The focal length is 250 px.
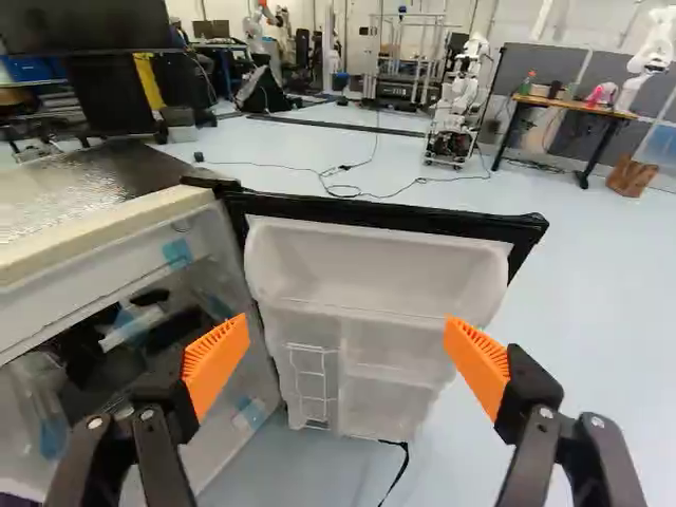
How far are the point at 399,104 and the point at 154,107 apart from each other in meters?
4.395

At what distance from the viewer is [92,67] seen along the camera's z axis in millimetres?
2508

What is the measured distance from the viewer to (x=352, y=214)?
0.373 m

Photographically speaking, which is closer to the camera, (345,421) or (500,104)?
(345,421)

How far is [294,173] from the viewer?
2671 millimetres

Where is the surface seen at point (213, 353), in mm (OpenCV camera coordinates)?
(-73, 48, 136)

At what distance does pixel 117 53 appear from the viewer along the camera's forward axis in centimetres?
245.2

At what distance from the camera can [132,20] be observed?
7.798ft

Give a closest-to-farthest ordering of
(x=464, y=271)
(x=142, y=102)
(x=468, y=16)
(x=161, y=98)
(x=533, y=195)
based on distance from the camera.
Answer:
(x=464, y=271), (x=533, y=195), (x=142, y=102), (x=161, y=98), (x=468, y=16)

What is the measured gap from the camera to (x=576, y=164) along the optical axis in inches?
117.06

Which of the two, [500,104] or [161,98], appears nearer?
[500,104]

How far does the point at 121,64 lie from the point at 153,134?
28.35 inches

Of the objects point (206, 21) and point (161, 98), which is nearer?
point (161, 98)

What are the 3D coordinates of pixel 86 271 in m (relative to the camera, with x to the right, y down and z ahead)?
(-0.364, 0.011, 0.340)

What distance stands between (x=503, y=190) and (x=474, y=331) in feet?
9.469

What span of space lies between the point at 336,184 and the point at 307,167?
21.31 inches

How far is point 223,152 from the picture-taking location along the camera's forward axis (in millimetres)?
3095

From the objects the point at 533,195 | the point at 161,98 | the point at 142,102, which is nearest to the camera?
the point at 533,195

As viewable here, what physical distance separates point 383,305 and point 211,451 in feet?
2.238

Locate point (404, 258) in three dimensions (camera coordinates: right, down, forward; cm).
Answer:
(8.8, -1.0, 40.3)

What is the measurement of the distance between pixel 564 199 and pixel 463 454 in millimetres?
2685

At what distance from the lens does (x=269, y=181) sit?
2.496 metres

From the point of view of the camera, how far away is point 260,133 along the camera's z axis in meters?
3.839
